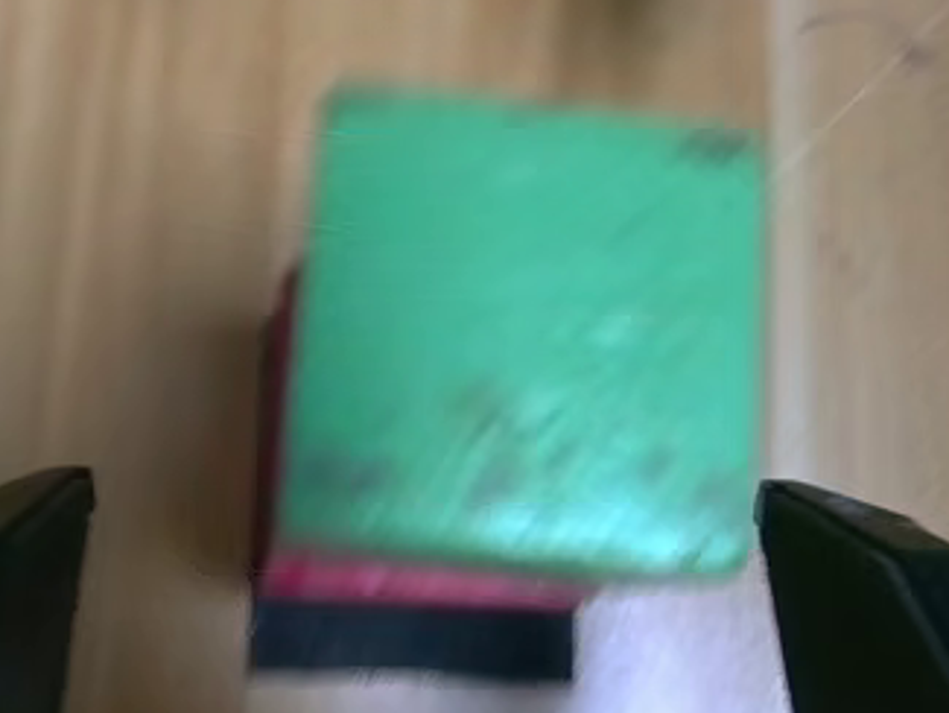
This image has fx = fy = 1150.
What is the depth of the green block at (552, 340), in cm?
10.2
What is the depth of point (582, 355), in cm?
10.3
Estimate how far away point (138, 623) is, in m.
0.171
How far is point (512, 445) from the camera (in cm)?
10.1
